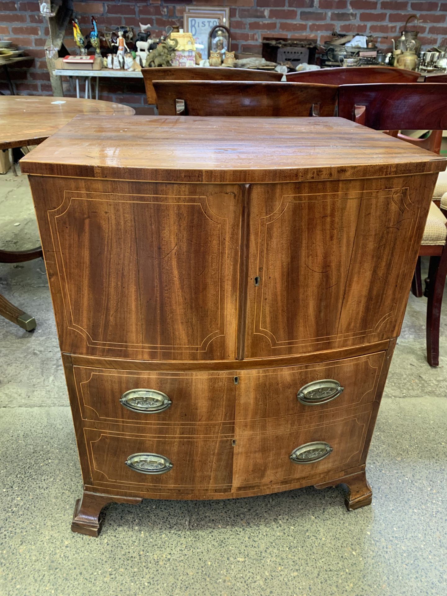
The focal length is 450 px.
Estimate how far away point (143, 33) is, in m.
3.37
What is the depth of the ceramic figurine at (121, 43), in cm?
326.8
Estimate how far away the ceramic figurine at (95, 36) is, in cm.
332.4
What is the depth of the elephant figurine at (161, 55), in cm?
315.2
